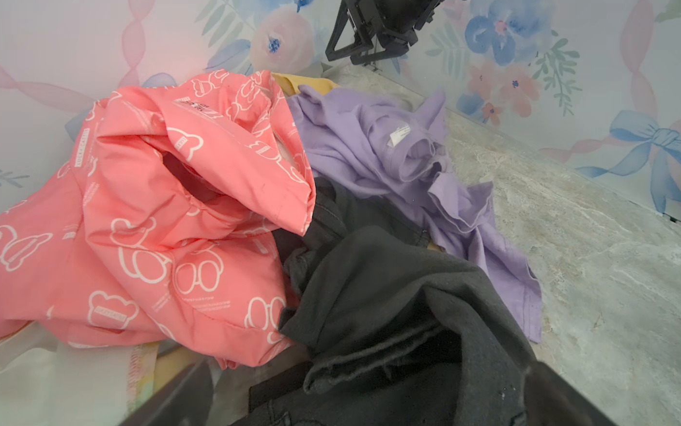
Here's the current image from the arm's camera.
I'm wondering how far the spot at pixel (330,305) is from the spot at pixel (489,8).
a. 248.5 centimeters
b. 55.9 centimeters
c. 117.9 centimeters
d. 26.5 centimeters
b. 55.9 centimeters
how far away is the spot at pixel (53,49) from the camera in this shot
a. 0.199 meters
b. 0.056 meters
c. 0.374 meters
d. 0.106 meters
c. 0.374 meters
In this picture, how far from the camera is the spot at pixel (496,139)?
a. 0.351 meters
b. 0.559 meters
b. 0.559 meters
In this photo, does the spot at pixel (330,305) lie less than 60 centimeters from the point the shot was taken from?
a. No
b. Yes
b. Yes
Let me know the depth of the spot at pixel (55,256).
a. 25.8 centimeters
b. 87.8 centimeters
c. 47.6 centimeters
a. 25.8 centimeters
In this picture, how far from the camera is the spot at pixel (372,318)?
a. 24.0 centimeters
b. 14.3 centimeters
a. 24.0 centimeters
